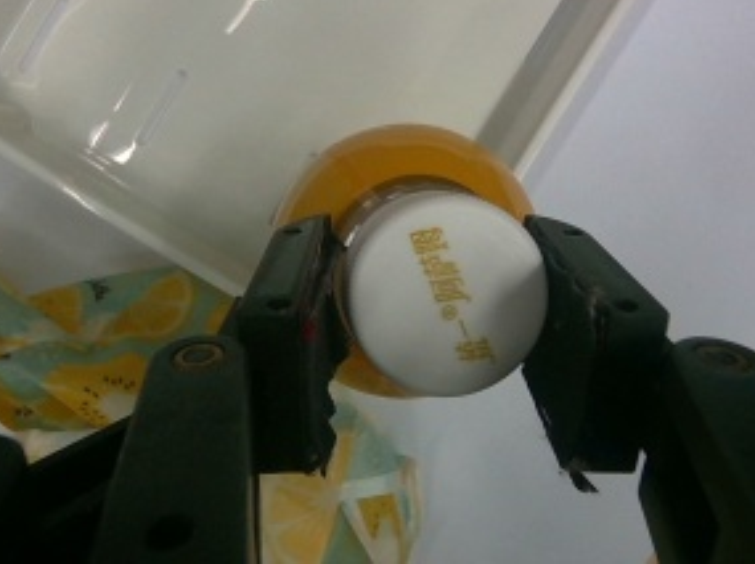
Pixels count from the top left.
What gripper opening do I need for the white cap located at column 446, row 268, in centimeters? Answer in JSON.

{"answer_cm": 3.1}

